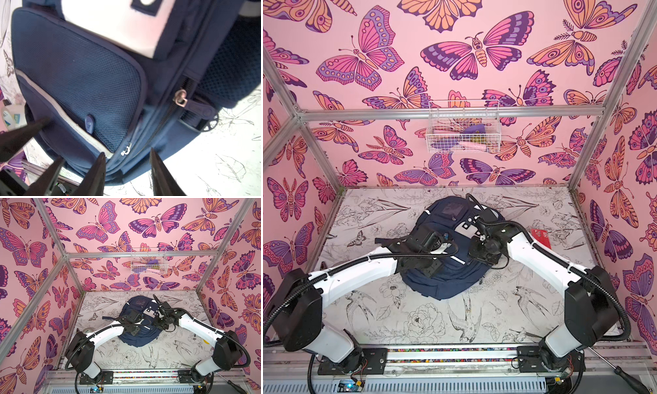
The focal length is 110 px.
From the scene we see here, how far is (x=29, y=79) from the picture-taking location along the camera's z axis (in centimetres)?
16.6

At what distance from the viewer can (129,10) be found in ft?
0.273

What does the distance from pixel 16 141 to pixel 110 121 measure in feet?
0.499

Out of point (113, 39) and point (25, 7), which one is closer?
point (113, 39)

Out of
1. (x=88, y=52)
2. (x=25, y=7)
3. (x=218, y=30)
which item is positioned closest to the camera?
(x=218, y=30)

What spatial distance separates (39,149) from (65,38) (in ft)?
1.647

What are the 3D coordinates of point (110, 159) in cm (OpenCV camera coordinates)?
(-2.3, 6.4, 12.5)

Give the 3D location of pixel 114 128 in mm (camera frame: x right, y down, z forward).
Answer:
(-16, 30, 114)

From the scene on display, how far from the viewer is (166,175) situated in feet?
0.227

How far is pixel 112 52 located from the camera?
9.4 centimetres

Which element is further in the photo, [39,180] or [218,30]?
[39,180]

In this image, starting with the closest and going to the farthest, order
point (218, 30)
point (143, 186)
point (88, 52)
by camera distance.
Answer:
point (218, 30) < point (88, 52) < point (143, 186)

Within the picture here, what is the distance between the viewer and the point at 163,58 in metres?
0.088

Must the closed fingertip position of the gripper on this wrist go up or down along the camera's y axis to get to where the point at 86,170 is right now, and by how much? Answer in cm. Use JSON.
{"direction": "down", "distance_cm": 4.4}

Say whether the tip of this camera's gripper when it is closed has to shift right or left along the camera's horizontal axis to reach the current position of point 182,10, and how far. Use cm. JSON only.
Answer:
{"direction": "right", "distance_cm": 3.9}

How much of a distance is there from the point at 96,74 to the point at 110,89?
0.020 metres

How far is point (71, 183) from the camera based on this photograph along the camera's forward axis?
39.4 cm

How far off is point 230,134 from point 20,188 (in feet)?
0.977

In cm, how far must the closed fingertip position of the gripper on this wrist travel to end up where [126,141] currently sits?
1.9

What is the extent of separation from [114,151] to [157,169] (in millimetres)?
60

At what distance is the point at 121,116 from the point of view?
108mm

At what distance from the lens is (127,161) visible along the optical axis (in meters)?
0.132

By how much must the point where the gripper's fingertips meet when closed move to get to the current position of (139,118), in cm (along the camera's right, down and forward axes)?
(1.2, -3.1, 0.8)

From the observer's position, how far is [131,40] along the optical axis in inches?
3.51

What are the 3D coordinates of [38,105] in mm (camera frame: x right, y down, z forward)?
(-148, 11, 174)

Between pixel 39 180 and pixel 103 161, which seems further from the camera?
pixel 39 180

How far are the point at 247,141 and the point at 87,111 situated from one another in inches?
8.61
